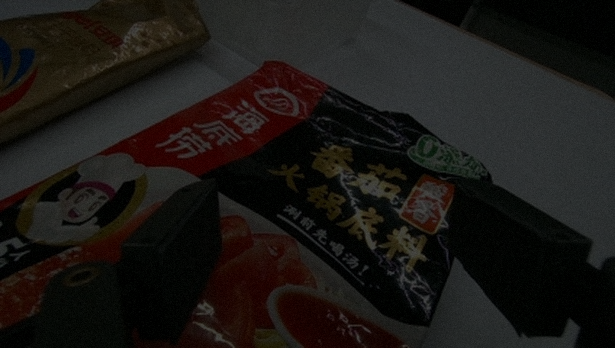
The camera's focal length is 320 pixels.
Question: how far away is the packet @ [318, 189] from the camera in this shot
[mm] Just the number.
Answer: 146

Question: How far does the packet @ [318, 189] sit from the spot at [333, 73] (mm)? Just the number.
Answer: 150

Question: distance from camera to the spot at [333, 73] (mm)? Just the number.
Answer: 264

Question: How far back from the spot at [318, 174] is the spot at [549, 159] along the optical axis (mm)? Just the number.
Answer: 85

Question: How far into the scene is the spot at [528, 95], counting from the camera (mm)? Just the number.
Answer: 303

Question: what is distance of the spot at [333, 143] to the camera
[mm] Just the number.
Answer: 168

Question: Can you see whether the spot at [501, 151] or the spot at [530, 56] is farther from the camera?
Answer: spot at [530, 56]

